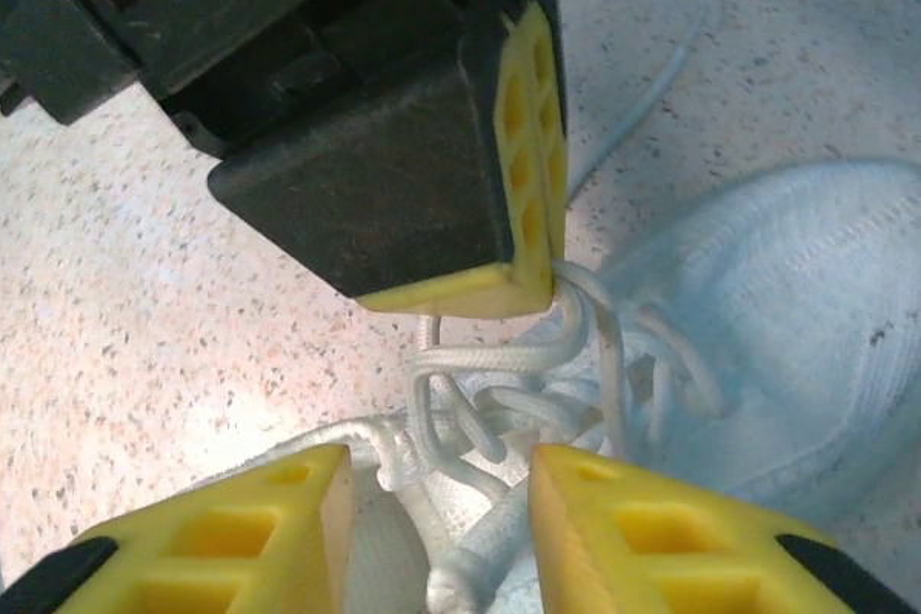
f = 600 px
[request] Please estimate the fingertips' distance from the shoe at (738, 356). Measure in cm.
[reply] ~11.3 centimetres
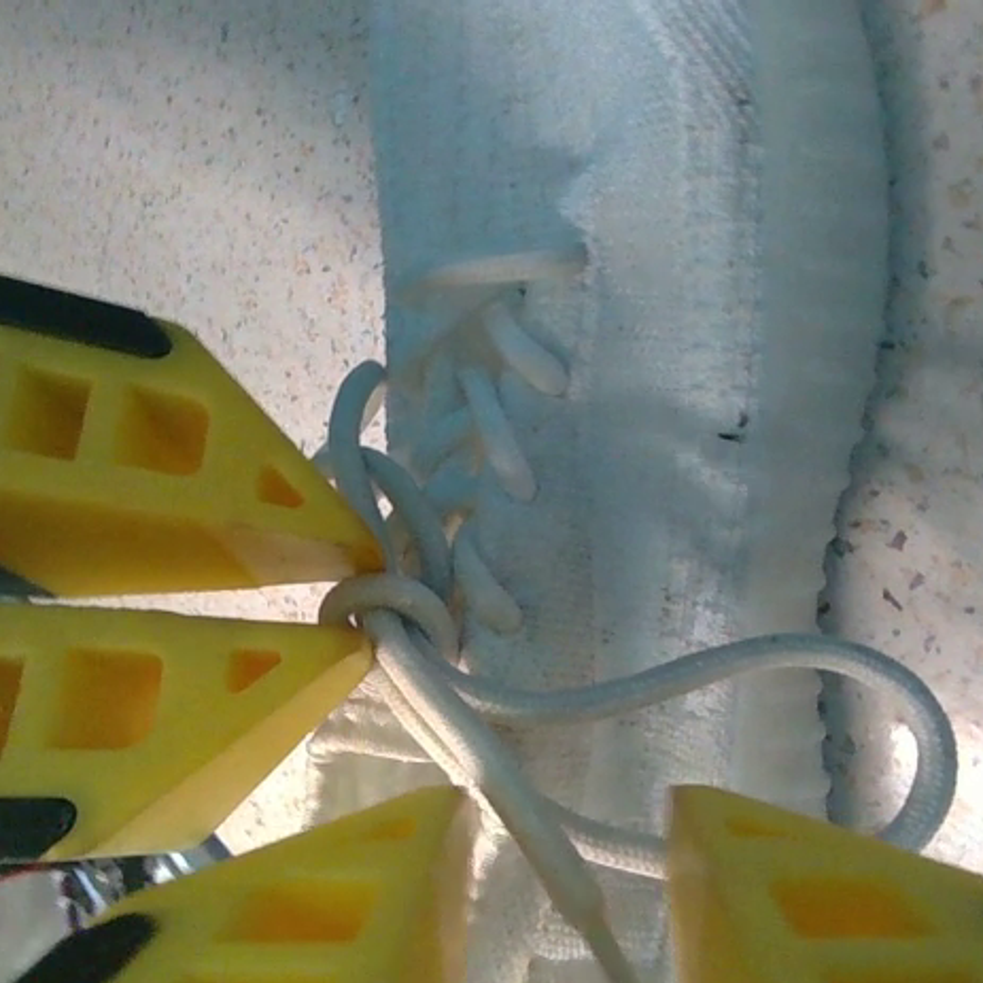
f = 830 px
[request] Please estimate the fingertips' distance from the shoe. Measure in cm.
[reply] ~8.9 centimetres
